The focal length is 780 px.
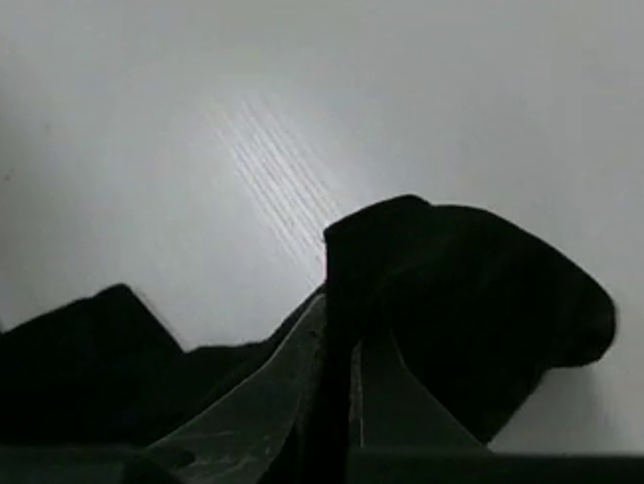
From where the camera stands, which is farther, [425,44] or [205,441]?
[425,44]

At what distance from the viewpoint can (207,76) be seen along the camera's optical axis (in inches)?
20.11

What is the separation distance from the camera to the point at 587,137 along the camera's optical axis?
0.459 metres

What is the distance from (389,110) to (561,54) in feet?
0.377

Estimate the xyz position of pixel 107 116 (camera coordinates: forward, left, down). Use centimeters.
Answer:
(51.2, 13.8, -8.2)

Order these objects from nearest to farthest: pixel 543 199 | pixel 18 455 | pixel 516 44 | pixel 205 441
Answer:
pixel 18 455 → pixel 205 441 → pixel 543 199 → pixel 516 44

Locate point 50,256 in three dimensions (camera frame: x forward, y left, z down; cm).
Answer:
(48.8, 16.5, 0.9)

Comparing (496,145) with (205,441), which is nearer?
(205,441)

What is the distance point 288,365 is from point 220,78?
424 millimetres

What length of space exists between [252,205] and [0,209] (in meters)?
0.162

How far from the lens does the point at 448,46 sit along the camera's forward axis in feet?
1.614

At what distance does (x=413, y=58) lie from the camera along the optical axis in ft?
1.618

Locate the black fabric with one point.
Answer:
(470, 290)

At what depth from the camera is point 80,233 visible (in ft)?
1.606

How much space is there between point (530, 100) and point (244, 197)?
186 mm

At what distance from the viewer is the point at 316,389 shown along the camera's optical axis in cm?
10.0

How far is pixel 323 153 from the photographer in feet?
1.580

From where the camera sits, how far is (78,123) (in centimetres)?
51.4
